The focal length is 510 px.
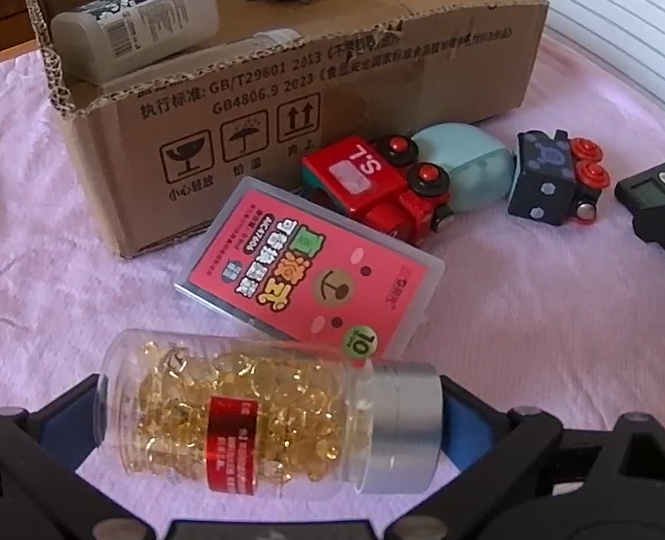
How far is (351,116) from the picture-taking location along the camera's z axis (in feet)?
0.71

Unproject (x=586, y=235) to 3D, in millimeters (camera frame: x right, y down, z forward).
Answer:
(129, -17, 237)

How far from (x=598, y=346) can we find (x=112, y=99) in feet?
0.69

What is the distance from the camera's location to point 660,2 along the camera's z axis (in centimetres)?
42.4

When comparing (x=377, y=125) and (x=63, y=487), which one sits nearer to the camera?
(x=63, y=487)

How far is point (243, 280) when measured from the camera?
7.31 inches

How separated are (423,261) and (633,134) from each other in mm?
233

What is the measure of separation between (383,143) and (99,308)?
0.14m

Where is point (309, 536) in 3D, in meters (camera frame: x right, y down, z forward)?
(-0.002, 0.034, 0.060)

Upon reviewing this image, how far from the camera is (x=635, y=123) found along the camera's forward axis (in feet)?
1.03

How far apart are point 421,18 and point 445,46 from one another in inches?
0.98

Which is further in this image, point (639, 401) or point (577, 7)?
point (577, 7)

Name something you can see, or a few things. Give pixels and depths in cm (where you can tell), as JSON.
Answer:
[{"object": "silver cap", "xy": [403, 425], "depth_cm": 12.0}, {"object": "clear pill bottle", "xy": [270, 417]}, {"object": "white bottle", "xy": [139, 22], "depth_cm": 23.7}, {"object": "cardboard box", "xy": [345, 88], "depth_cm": 20.2}]

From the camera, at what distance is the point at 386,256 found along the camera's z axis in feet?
0.61

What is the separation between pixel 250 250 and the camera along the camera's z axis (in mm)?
191

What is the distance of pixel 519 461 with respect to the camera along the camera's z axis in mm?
79

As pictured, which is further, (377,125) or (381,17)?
(381,17)

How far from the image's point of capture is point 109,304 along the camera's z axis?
0.621 ft
